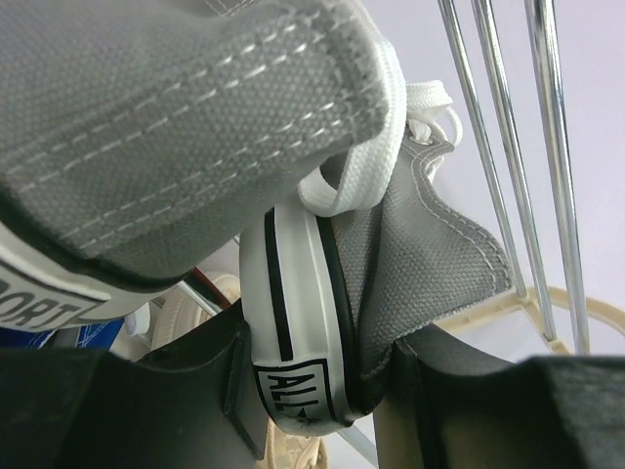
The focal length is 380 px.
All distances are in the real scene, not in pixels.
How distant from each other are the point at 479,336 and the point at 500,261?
392mm

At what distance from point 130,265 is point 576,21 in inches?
17.00

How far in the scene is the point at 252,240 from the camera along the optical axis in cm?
9.9

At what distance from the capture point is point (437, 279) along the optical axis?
3.40 inches

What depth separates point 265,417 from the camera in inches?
4.15

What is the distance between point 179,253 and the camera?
0.221 ft

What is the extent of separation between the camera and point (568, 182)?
19.4cm

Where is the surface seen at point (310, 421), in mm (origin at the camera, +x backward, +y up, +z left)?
(-97, -47, 2)

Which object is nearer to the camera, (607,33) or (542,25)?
(542,25)

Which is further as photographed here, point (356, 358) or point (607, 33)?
point (607, 33)

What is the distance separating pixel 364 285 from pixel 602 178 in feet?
1.41

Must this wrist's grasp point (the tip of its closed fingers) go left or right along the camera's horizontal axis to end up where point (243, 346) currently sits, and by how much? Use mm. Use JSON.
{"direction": "left", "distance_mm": 17}

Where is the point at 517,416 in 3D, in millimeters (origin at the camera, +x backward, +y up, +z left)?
(-35, -17, -19)

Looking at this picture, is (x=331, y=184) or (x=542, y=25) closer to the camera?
(x=331, y=184)

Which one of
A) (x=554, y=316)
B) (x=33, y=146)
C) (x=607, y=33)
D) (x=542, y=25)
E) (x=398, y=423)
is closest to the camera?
(x=33, y=146)

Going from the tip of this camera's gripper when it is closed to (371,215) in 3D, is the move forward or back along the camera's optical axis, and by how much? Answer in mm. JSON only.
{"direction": "back", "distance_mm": 49}

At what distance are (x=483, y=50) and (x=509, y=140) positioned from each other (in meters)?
0.06

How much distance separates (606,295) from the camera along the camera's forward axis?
0.46m

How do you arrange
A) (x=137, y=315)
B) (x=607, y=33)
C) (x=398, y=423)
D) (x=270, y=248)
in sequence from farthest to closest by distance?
(x=607, y=33) → (x=137, y=315) → (x=270, y=248) → (x=398, y=423)

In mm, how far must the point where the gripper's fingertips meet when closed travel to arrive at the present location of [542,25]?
136

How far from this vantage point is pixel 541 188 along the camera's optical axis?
391 mm

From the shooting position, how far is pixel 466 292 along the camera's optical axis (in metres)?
0.09

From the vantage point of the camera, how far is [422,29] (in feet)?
1.08

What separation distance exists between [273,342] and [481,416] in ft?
0.18

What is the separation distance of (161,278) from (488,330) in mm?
435

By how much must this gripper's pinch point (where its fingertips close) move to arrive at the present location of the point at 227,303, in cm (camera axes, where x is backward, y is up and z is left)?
(-0.3, -0.8, 3.7)

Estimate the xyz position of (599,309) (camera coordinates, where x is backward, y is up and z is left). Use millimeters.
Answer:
(-371, -73, -277)
